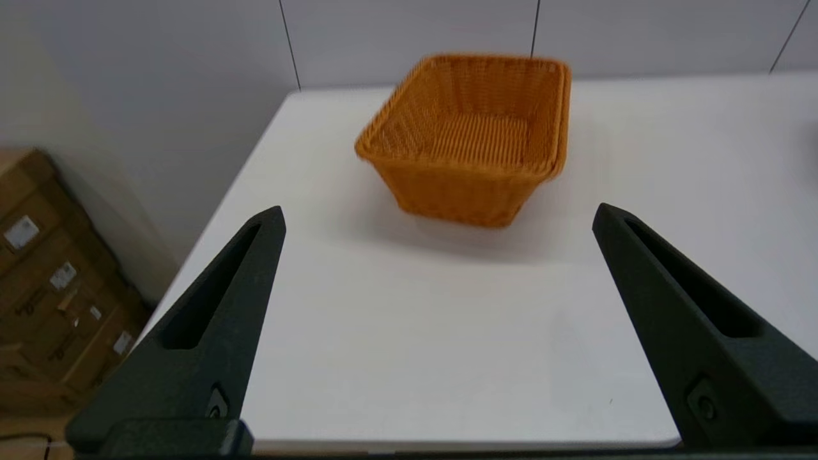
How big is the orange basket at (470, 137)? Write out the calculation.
True size ≈ 20.1 cm
Opposite edges: (362, 130), (566, 147)
Size in the image = √((566 - 362)² + (147 - 130)²) = 205 px
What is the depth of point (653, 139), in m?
0.548
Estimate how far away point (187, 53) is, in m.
0.686
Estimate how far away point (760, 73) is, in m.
0.697
